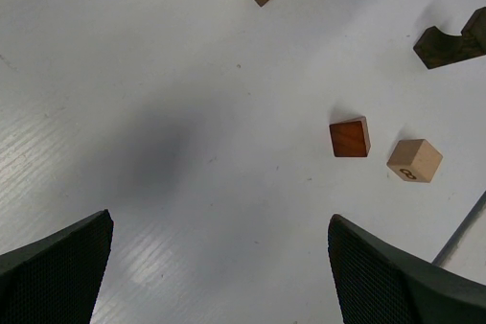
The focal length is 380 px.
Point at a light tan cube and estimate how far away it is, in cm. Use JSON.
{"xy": [416, 159], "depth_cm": 33.3}
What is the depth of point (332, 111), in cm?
33.1
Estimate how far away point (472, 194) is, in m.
0.405
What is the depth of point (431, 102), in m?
0.376
